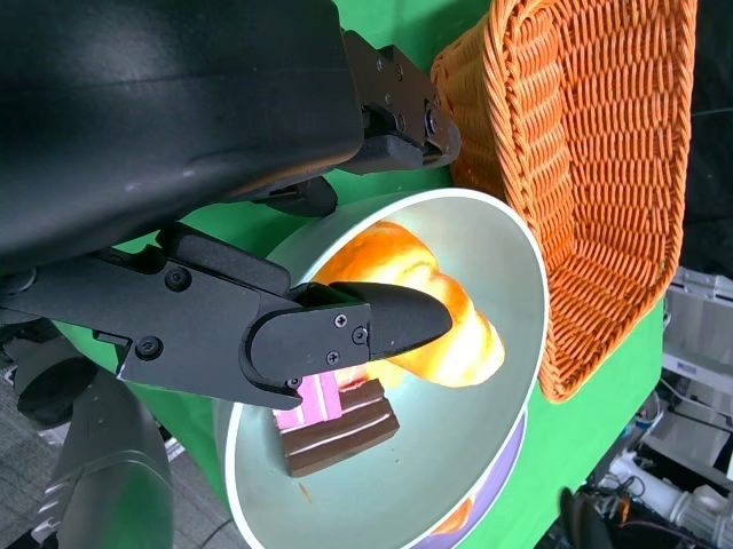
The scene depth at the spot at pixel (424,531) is 0.279 meters.
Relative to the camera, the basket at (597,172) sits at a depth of 0.369 meters.
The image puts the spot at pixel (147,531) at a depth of 0.361 meters.
